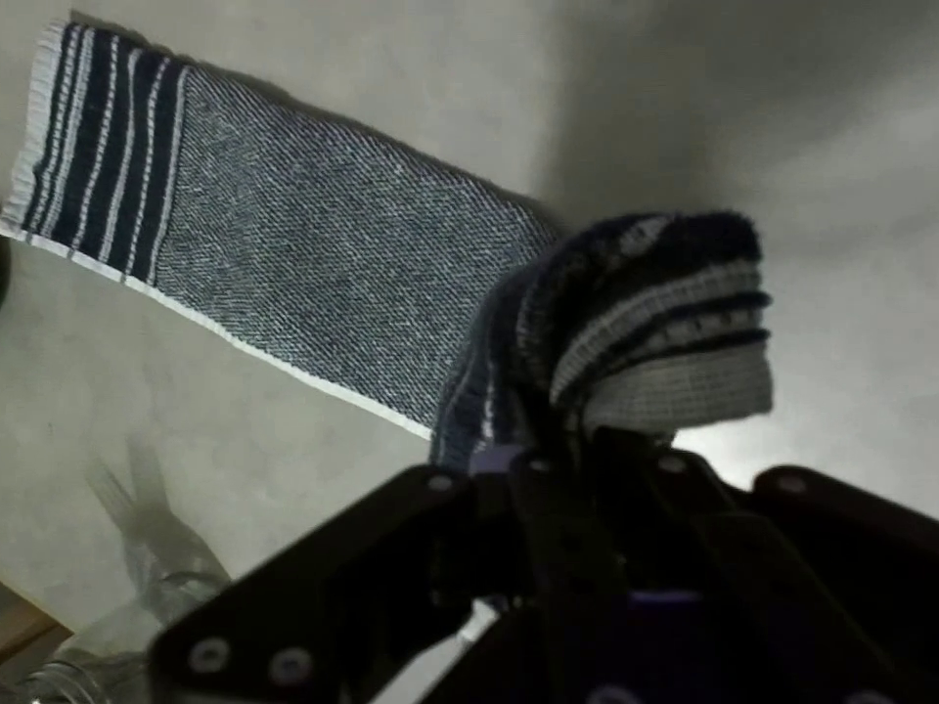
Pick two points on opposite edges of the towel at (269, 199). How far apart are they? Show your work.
Physical size ≈ 15.0 cm
Edges: (210, 327), (309, 115)
Size in pixels = √((309 − 210)² + (327 − 115)²) = 234 px
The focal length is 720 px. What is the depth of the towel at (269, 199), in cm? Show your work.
Distance = focal length × physical size ÷ size in pixels = 720 × 15.0 ÷ 234 = 46.2 cm
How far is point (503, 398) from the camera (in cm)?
16.3
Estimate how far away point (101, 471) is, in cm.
55.1
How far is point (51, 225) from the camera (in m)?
0.48
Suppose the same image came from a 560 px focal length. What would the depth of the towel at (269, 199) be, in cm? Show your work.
Distance = focal length × physical size ÷ size in pixels = 560 × 15.0 ÷ 234 = 35.9 cm
